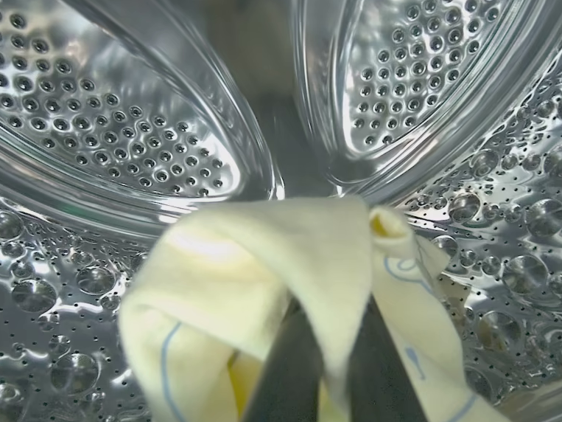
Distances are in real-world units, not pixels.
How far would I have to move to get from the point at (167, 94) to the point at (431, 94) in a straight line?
0.217 metres
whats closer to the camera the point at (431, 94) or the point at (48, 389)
the point at (48, 389)
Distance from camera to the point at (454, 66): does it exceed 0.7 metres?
no
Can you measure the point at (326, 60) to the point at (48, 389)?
0.286 metres
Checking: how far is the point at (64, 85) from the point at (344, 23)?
0.210 metres
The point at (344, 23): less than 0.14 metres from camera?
no
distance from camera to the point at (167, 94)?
0.287 metres
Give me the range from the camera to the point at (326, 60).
0.276 metres
